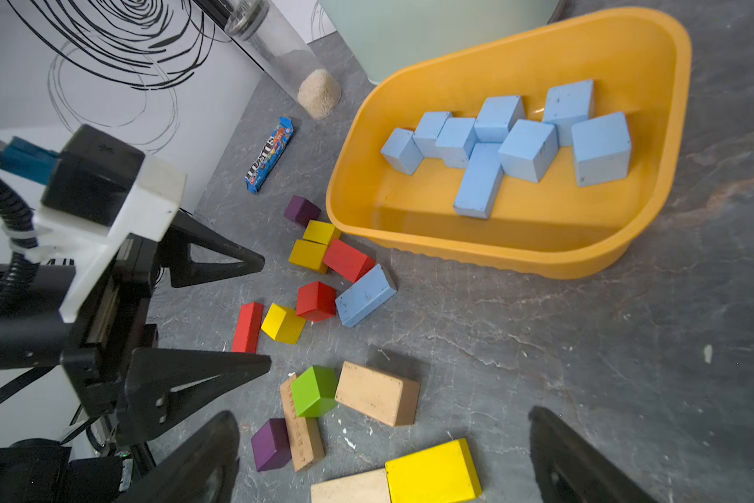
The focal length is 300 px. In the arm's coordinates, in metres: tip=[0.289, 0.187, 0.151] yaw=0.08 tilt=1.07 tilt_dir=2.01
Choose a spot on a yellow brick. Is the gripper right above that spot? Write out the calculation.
Yellow brick: at (432, 478)
Spot straight below the gripper: (499, 426)
Gap right in the picture ≈ -0.045 m
Gap up in the picture ≈ -0.028 m
Picture right, in the arm's axes = (cos(yaw), sin(yaw)) = (cos(0.08), sin(0.08)) = (0.997, 0.080)
Picture up, in the arm's axes = (-sin(yaw), cos(yaw)) = (-0.080, 0.997)
Move = gap right · picture right + gap up · picture up = -0.045 · (0.997, 0.080) + (-0.028) · (-0.080, 0.997) = (-0.043, -0.032) m
New position = tip + move = (0.289, 0.187) + (-0.043, -0.032) = (0.246, 0.155) m
Distance to move = √((-0.043)² + (-0.032)²) = 0.054 m
Lined up (within 0.02 m)? 0.054 ≥ 0.02, so no
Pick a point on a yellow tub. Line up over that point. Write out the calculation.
Yellow tub: at (560, 230)
Spot straight below the gripper: (499, 426)
Gap right in the picture ≈ 0.065 m
Gap up in the picture ≈ 0.118 m
Picture right, in the arm's axes = (cos(yaw), sin(yaw)) = (cos(0.08), sin(0.08)) = (0.997, 0.080)
Picture up, in the arm's axes = (-sin(yaw), cos(yaw)) = (-0.080, 0.997)
Move = gap right · picture right + gap up · picture up = 0.065 · (0.997, 0.080) + 0.118 · (-0.080, 0.997) = (0.055, 0.123) m
New position = tip + move = (0.289, 0.187) + (0.055, 0.123) = (0.344, 0.310) m
Distance to move = √(0.055² + 0.123²) = 0.135 m
Already lined up (within 0.02 m)? 0.135 ≥ 0.02, so no
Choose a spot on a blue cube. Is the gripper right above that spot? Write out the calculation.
Blue cube: at (500, 112)
Spot straight below the gripper: (499, 426)
Gap right in the picture ≈ 0.047 m
Gap up in the picture ≈ 0.214 m
Picture right, in the arm's axes = (cos(yaw), sin(yaw)) = (cos(0.08), sin(0.08)) = (0.997, 0.080)
Picture up, in the arm's axes = (-sin(yaw), cos(yaw)) = (-0.080, 0.997)
Move = gap right · picture right + gap up · picture up = 0.047 · (0.997, 0.080) + 0.214 · (-0.080, 0.997) = (0.030, 0.217) m
New position = tip + move = (0.289, 0.187) + (0.030, 0.217) = (0.319, 0.404) m
Distance to move = √(0.030² + 0.217²) = 0.219 m
Lined up (within 0.02 m)? 0.219 ≥ 0.02, so no
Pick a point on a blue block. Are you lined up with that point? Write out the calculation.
Blue block: at (602, 135)
Spot straight below the gripper: (499, 426)
Gap right in the picture ≈ 0.103 m
Gap up in the picture ≈ 0.158 m
Picture right, in the arm's axes = (cos(yaw), sin(yaw)) = (cos(0.08), sin(0.08)) = (0.997, 0.080)
Picture up, in the arm's axes = (-sin(yaw), cos(yaw)) = (-0.080, 0.997)
Move = gap right · picture right + gap up · picture up = 0.103 · (0.997, 0.080) + 0.158 · (-0.080, 0.997) = (0.090, 0.166) m
New position = tip + move = (0.289, 0.187) + (0.090, 0.166) = (0.379, 0.353) m
Distance to move = √(0.090² + 0.166²) = 0.189 m
Lined up (within 0.02 m)? 0.189 ≥ 0.02, so no
